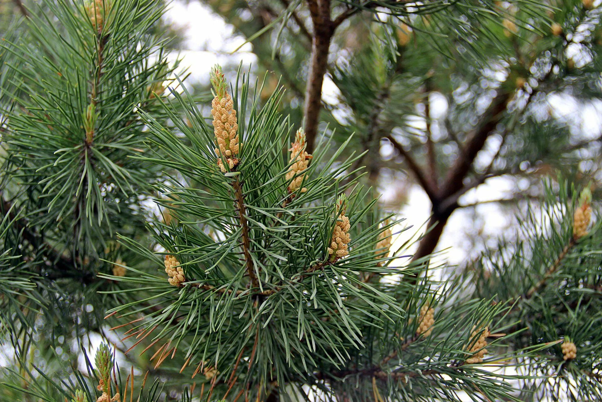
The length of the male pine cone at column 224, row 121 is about 56 millimeters.
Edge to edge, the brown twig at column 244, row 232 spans 4 millimeters.
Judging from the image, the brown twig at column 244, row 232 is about 62 millimeters long.
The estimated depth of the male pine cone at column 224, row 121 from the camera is 358 millimeters.
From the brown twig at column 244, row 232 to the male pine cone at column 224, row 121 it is 67 millimeters.
